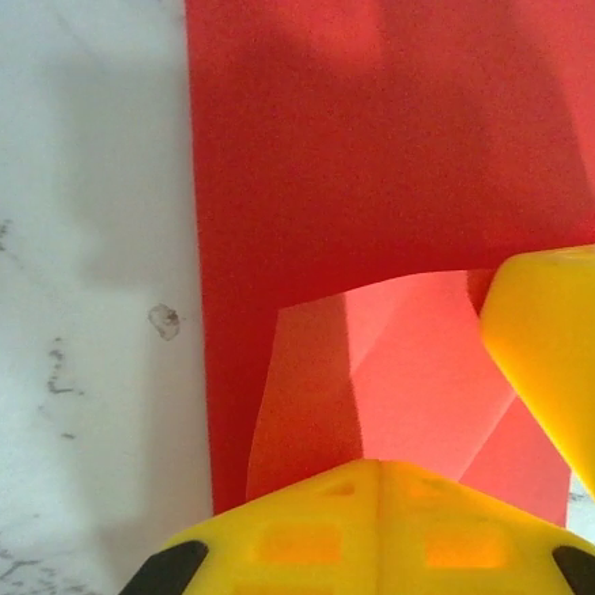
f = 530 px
Q1. Could you estimate how far the red paper at pixel (386, 139) is from the camera in millimetres?
A1. 92

Q2. Gripper-to-red paper at pixel (386, 139) alignment offset, please. (in millimetres) Positive means left and up.
A2. -1, +55

